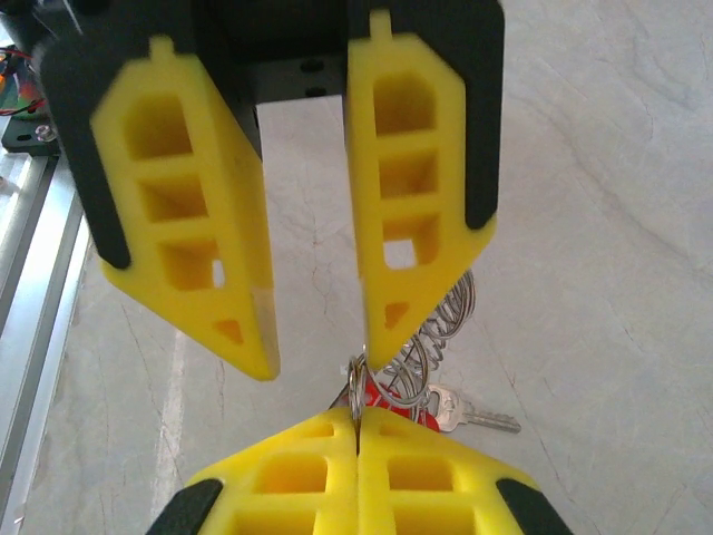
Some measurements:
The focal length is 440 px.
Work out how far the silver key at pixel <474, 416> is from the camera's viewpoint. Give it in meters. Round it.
0.23
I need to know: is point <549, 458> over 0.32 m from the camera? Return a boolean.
False
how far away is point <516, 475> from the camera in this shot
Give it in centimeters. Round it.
6
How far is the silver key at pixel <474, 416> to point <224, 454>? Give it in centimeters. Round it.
13
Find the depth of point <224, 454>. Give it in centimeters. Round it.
22
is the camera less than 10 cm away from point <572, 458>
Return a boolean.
False
